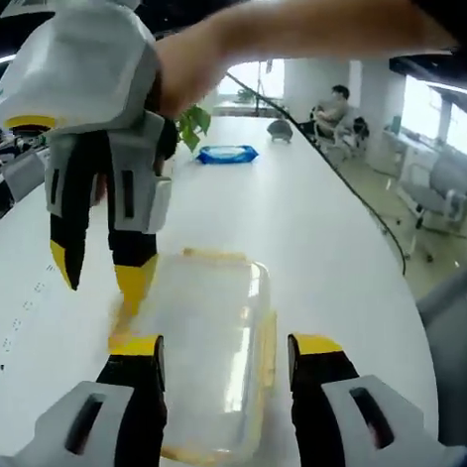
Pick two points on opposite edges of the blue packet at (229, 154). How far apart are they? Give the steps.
Real size ≈ 18.4 cm
Edge pixels: (197, 154), (257, 154)
Size in the image = 257 - 197 = 60 px
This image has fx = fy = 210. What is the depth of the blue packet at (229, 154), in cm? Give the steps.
Depth = focal length · real size / size in the image = 210 · 18.4 / 60 = 64.4 cm
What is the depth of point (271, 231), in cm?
34.9
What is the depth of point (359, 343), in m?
0.185
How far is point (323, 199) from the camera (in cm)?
43.3
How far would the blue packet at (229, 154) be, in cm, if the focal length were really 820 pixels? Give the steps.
Depth = focal length · real size / size in the image = 820 · 18.4 / 60 = 251.5 cm
